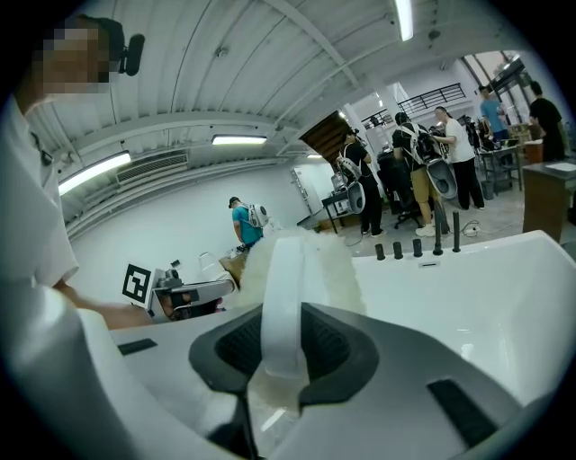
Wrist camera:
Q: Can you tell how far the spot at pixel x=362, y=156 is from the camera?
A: I'd say 1.63 metres.
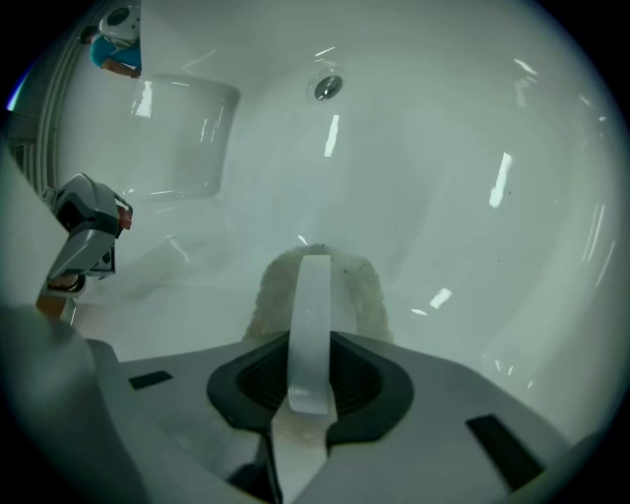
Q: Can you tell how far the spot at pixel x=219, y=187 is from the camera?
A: I'd say 0.48 metres.
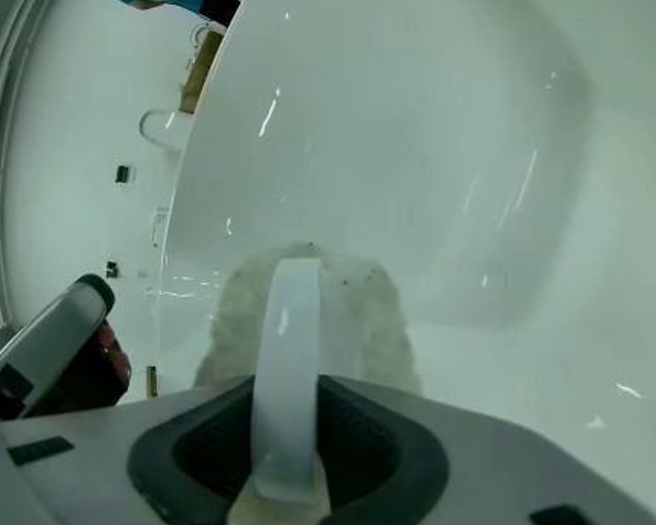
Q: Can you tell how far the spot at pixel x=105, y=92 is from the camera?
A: I'd say 1.23 metres.
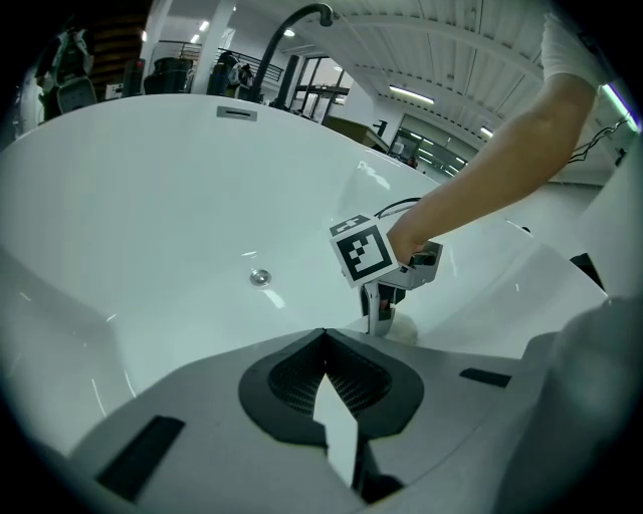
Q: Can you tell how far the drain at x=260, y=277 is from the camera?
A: I'd say 0.48 metres.
